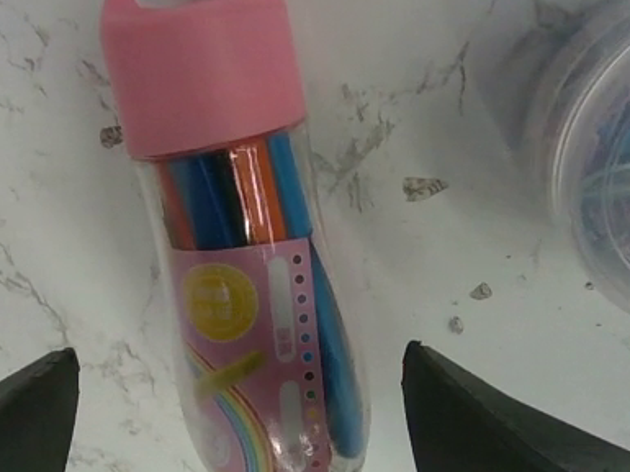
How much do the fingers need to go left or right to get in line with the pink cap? left 6 mm
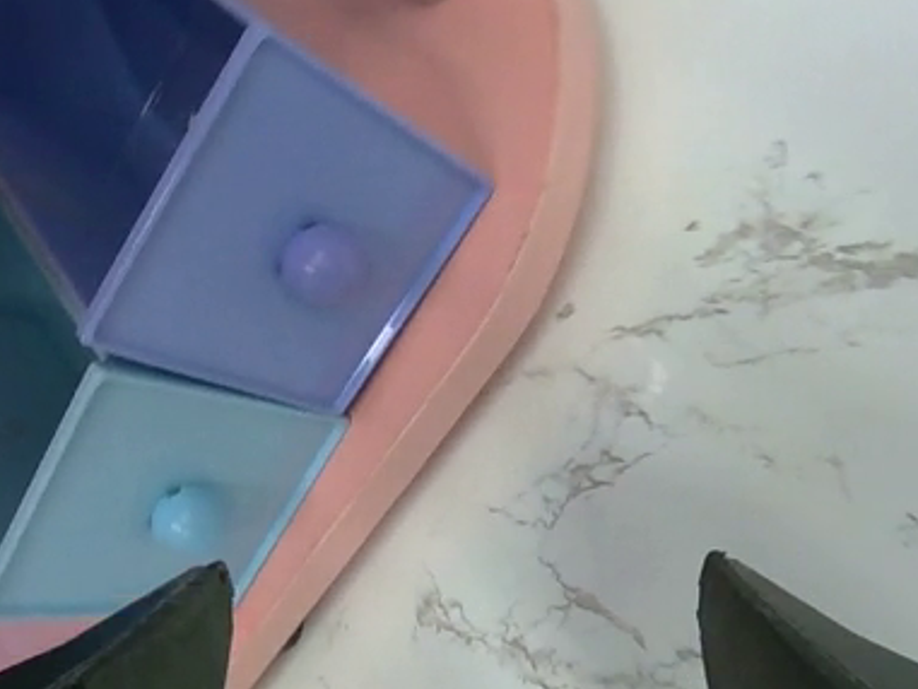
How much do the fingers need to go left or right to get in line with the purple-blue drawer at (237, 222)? left 49 mm
